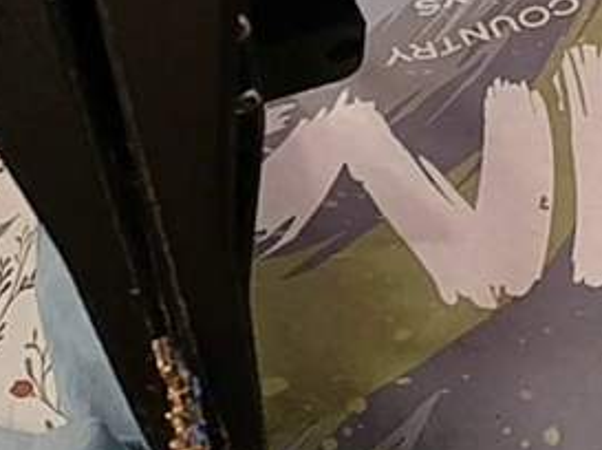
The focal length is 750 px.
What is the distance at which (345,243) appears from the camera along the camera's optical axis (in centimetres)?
22.3

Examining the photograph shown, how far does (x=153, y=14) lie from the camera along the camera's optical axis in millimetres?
91

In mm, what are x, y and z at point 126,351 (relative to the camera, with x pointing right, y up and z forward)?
(-21, -16, 90)

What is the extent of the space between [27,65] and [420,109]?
0.176 metres

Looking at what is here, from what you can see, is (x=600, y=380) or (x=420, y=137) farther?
(x=420, y=137)

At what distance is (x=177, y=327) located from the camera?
9.1 centimetres

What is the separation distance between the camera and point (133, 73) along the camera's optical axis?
0.090 metres

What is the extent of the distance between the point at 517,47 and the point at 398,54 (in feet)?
0.151

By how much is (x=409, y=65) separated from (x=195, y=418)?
203 mm

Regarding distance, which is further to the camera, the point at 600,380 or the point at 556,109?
the point at 556,109

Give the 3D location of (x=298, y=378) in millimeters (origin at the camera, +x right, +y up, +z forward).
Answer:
(0, -41, 199)

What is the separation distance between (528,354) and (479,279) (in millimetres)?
27

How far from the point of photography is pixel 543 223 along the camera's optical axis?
0.199m

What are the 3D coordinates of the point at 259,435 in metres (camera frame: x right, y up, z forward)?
(-0.005, -0.027, 0.093)

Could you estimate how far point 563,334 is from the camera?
17.5cm

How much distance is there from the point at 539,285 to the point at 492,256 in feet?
0.056

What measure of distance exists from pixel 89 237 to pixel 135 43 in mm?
25

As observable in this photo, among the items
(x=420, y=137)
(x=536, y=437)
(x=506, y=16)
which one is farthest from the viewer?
(x=506, y=16)

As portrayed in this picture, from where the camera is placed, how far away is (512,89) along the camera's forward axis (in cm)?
23.6

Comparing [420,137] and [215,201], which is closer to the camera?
[215,201]

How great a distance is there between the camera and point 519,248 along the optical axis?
7.76 inches

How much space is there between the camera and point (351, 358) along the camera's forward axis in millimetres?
196

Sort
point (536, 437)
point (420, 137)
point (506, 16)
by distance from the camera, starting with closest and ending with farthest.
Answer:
point (536, 437), point (420, 137), point (506, 16)
